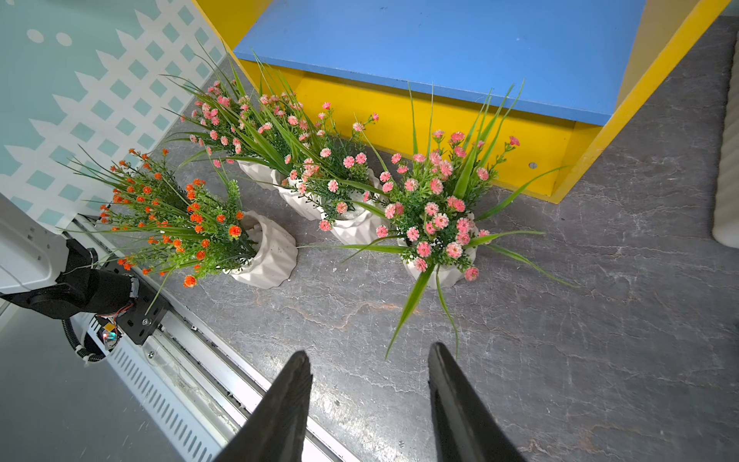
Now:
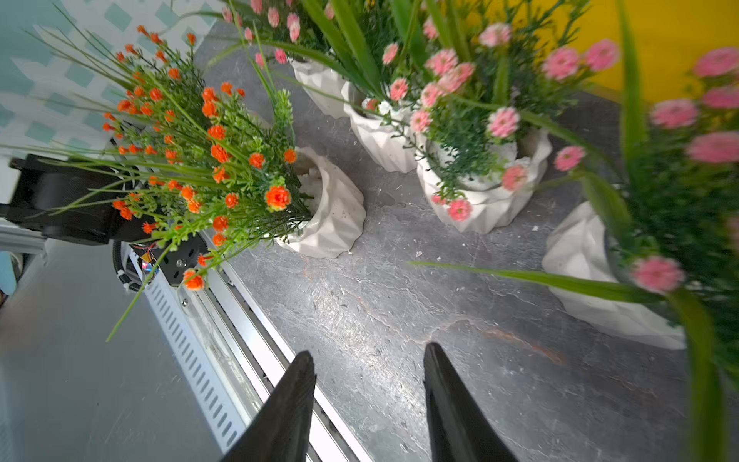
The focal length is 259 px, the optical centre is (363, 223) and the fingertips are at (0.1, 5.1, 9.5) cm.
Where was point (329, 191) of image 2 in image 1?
[267, 235]
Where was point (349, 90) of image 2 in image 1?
[275, 173]
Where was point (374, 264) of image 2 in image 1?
[306, 283]
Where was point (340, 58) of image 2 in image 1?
[266, 160]
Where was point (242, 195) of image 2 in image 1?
[211, 240]
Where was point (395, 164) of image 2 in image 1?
[313, 214]
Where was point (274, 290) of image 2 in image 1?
[232, 322]
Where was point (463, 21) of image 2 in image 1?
[319, 143]
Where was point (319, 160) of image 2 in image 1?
[259, 217]
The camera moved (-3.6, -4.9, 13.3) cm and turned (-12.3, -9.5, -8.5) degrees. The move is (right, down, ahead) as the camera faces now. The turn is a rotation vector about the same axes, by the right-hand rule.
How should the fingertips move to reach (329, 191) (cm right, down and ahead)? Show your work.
In image 1: (267, 235)
Lens distortion: small, but non-square pixels can throw off triangulation
Estimated depth ≈ 21.8 cm
Right of the camera = (x − centre x) × depth / focal length = (329 − 363) × 21.8 / 259 = -2.9 cm
Down from the camera = (y − centre y) × depth / focal length = (191 − 223) × 21.8 / 259 = -2.7 cm
From the fingertips = (right, down, depth) − fingertips = (-2.9, -2.7, 21.8) − (0.1, 5.1, 9.5) = (-3.0, -7.8, 12.3) cm
Is that point where the fingertips would close? no
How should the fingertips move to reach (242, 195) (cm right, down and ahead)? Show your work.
In image 1: (211, 240)
Lens distortion: small, but non-square pixels can throw off triangulation
Estimated depth ≈ 16.3 cm
Right of the camera = (x − centre x) × depth / focal length = (242 − 363) × 16.3 / 259 = -7.6 cm
Down from the camera = (y − centre y) × depth / focal length = (195 − 223) × 16.3 / 259 = -1.8 cm
From the fingertips = (right, down, depth) − fingertips = (-7.6, -1.8, 16.3) − (0.1, 5.1, 9.5) = (-7.7, -6.9, 6.8) cm
Is that point where the fingertips would close? no
